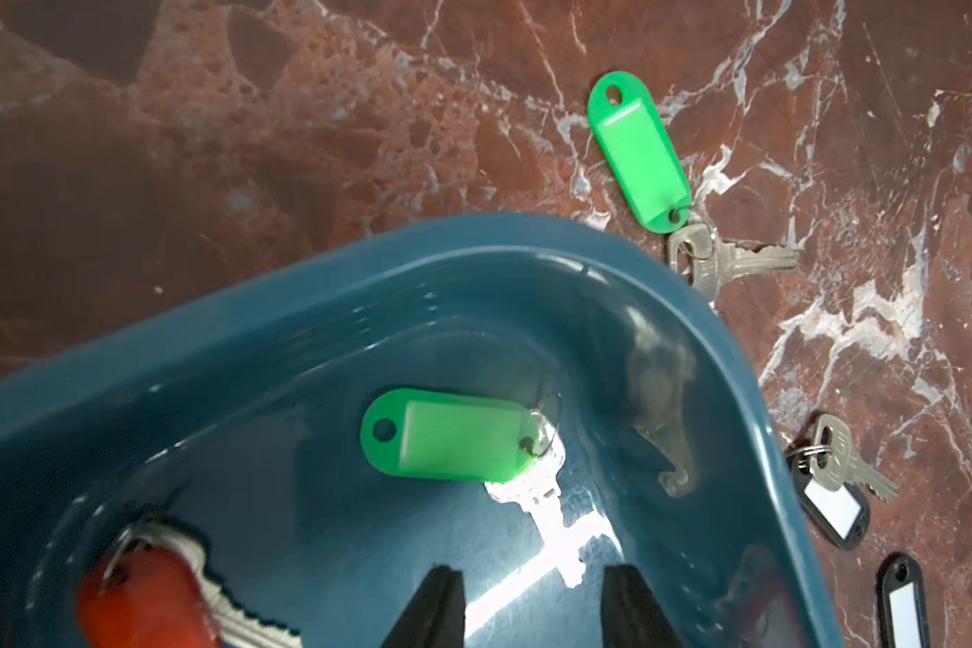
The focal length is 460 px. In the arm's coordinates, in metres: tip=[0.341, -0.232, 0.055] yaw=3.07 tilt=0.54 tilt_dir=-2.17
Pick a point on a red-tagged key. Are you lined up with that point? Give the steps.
Red-tagged key: pixel (155, 631)
Spot straight below the gripper: (494, 515)
Offset right in the picture ≈ -0.081 m
Offset up in the picture ≈ -0.016 m
Picture right, in the arm's axes = (cos(yaw), sin(yaw)) = (cos(3.07), sin(3.07)) = (-0.997, 0.072)
Picture up, in the arm's axes = (-sin(yaw), cos(yaw)) = (-0.072, -0.997)
Move = offset right × picture right + offset up × picture up = -0.081 × (-0.997, 0.072) + (-0.016) × (-0.072, -0.997) = (0.082, 0.010) m
New position = tip + move = (0.341, -0.232) + (0.082, 0.010) = (0.423, -0.222) m
Length of the move = √(0.082² + 0.010²) = 0.083 m
Lined up (within 0.02 m)? 0.083 ≥ 0.02, so no
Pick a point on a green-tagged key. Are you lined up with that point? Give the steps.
Green-tagged key: pixel (448, 434)
Spot straight below the gripper: (494, 515)
Offset right in the picture ≈ -0.014 m
Offset up in the picture ≈ 0.024 m
Picture right, in the arm's axes = (cos(yaw), sin(yaw)) = (cos(3.07), sin(3.07)) = (-0.997, 0.072)
Picture up, in the arm's axes = (-sin(yaw), cos(yaw)) = (-0.072, -0.997)
Move = offset right × picture right + offset up × picture up = -0.014 × (-0.997, 0.072) + 0.024 × (-0.072, -0.997) = (0.012, -0.025) m
New position = tip + move = (0.341, -0.232) + (0.012, -0.025) = (0.353, -0.257) m
Length of the move = √(0.012² + (-0.025)²) = 0.028 m
Lined up (within 0.02 m)? 0.028 ≥ 0.02, so no
